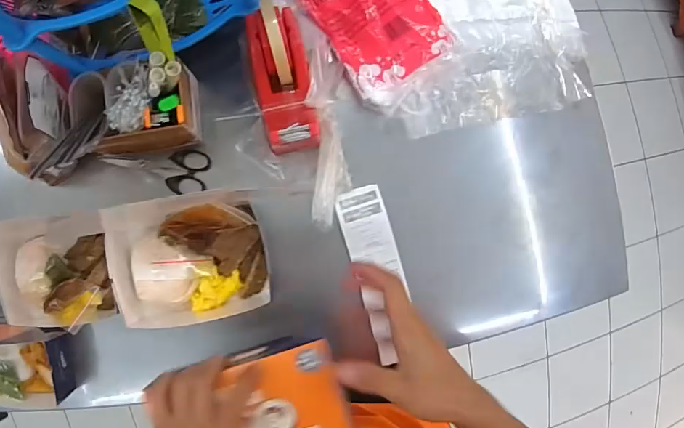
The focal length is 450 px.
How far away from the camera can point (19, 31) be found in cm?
30.9

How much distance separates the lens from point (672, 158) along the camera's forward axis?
146.1 centimetres

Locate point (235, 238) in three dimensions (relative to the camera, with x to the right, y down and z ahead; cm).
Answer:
(-12.1, 2.8, 49.9)

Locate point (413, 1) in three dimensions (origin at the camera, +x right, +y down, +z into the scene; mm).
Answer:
(92, -251, 485)

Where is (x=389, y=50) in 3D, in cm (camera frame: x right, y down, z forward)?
(6.0, -19.0, 49.5)

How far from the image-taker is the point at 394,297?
37.7 cm

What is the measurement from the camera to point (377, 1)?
0.488m

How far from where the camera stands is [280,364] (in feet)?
1.168

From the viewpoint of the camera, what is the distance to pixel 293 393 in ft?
1.150

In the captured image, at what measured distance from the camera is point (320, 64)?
0.485 metres

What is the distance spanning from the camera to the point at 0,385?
46.2 cm

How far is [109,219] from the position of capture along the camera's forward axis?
46.4 cm
